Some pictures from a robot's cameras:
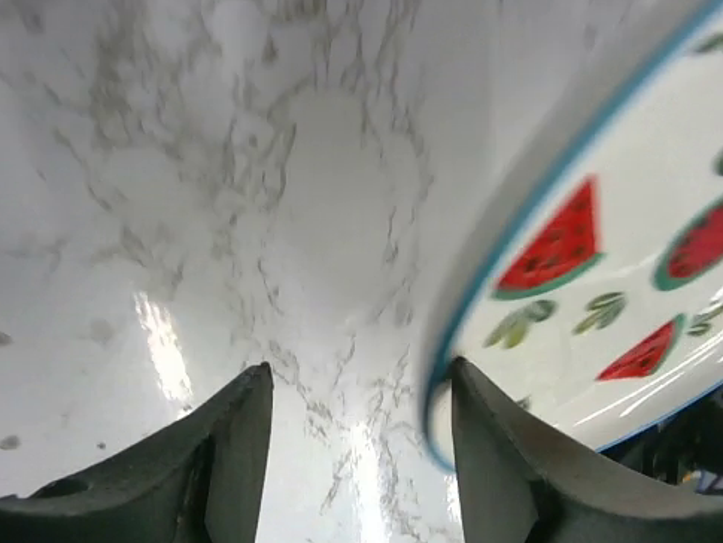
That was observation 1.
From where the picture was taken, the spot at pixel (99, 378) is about 7 inches away.
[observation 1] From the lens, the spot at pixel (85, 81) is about 7 inches away.
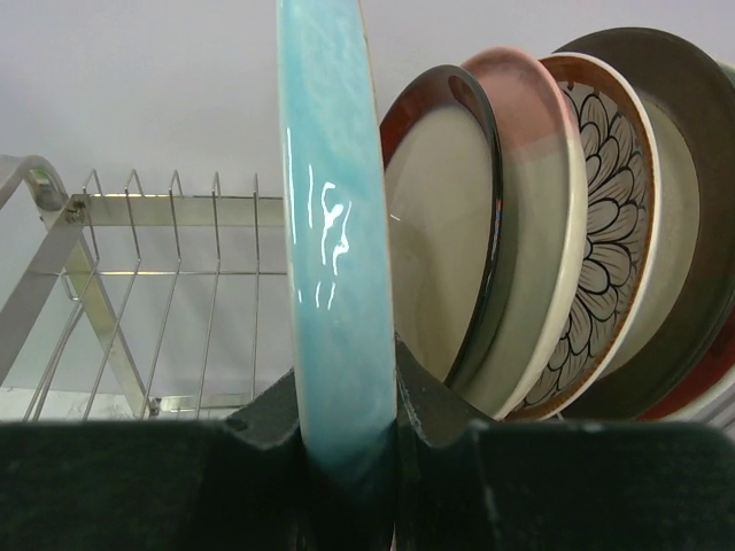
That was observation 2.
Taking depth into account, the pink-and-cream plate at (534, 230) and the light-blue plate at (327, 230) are 5 inches apart.
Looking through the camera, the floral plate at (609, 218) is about 8 inches away.
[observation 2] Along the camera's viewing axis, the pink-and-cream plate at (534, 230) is 7 inches out.
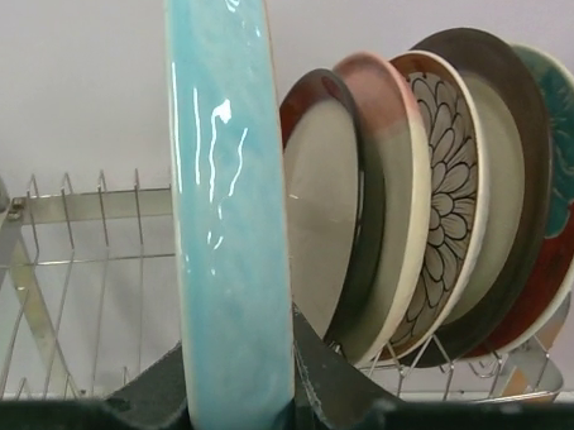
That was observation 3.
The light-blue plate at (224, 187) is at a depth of 3 inches.
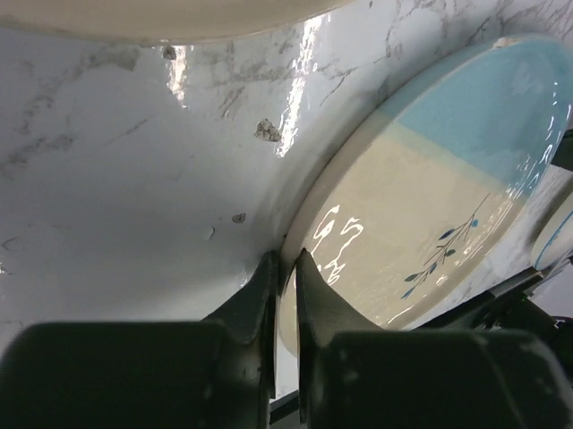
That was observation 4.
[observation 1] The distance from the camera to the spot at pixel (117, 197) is 7 inches.
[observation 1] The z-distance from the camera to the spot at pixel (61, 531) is 2 inches.
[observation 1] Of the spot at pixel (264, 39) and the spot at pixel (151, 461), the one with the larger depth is the spot at pixel (264, 39).
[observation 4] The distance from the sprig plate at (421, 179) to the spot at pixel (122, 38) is 5 inches.
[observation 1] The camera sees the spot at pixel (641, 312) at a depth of 7 inches.
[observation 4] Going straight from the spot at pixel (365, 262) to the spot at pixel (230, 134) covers 4 inches.
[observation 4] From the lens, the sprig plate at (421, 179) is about 7 inches away.
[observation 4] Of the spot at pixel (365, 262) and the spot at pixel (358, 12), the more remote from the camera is the spot at pixel (365, 262).
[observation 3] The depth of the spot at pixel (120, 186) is 19 inches.
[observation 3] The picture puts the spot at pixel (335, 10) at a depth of 16 inches.
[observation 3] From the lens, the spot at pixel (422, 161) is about 10 inches away.
